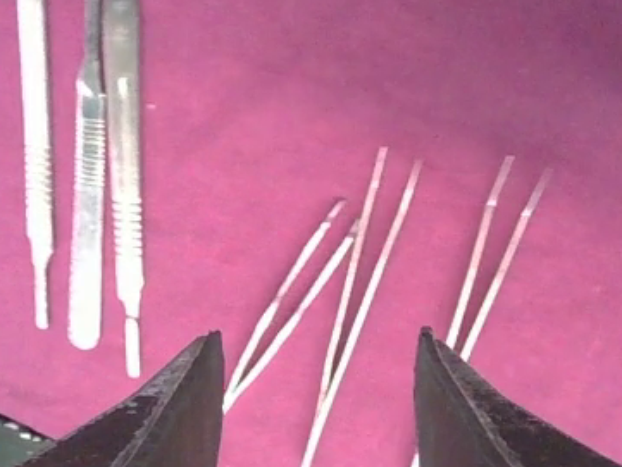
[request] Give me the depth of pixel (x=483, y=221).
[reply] 22.9 cm
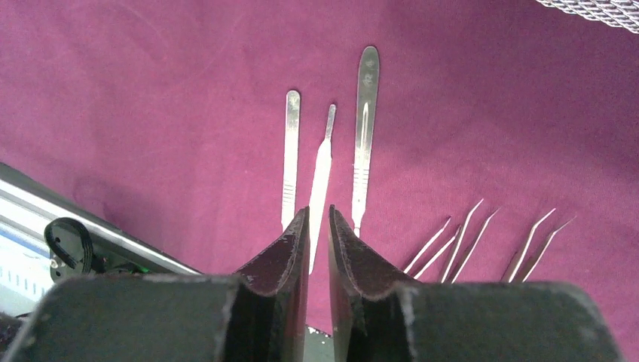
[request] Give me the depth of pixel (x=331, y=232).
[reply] 11.5 cm
